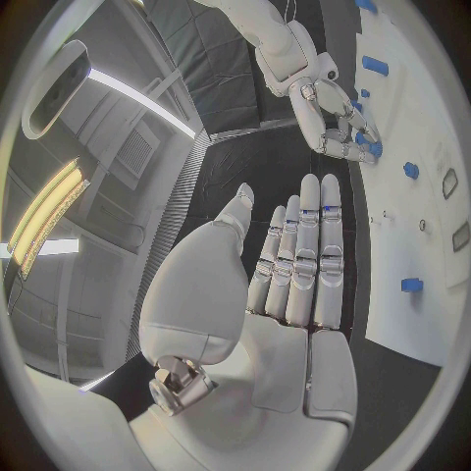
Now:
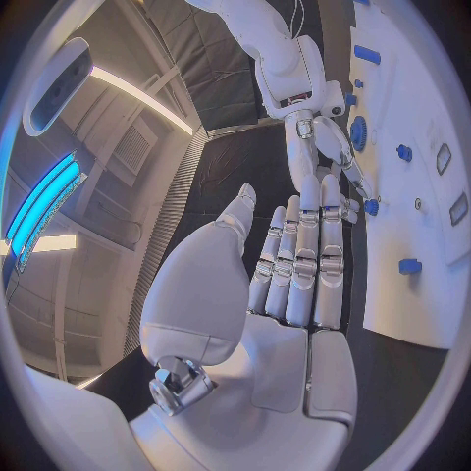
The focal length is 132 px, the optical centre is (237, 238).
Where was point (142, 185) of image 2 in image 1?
[145, 189]
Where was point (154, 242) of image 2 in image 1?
[157, 246]
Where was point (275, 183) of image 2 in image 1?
[277, 187]
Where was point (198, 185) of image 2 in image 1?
[201, 189]
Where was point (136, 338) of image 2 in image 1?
[138, 340]
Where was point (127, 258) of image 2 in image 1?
[129, 261]
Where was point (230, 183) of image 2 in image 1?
[232, 188]
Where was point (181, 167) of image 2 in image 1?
[183, 171]
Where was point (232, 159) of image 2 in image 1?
[234, 163]
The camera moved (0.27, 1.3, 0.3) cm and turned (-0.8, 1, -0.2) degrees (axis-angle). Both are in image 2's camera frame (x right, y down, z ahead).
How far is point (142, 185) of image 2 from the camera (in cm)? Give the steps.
Match in image 1: (145, 189)
Lens distortion: too large to triangulate
Depth: about 175.8 cm
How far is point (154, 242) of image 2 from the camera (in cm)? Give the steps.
Match in image 1: (157, 246)
Lens distortion: too large to triangulate
Depth: about 138.8 cm
